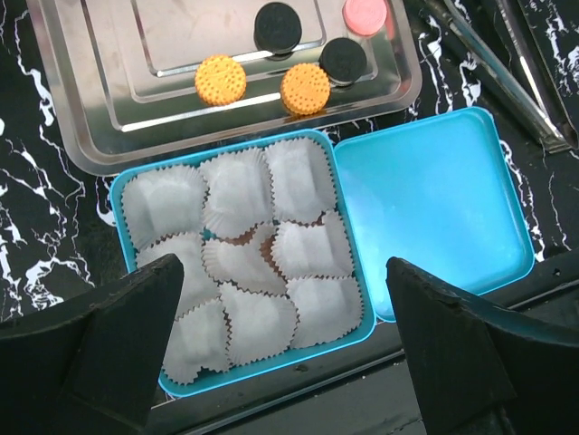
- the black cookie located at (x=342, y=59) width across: 4.5 cm
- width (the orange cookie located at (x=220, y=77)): 4.7 cm
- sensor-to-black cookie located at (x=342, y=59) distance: 34.6 cm
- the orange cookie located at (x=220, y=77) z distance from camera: 32.8 cm
